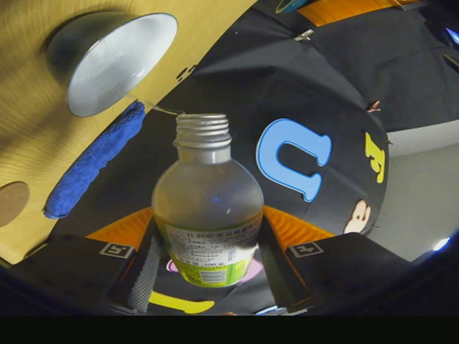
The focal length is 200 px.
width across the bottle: 0.06m
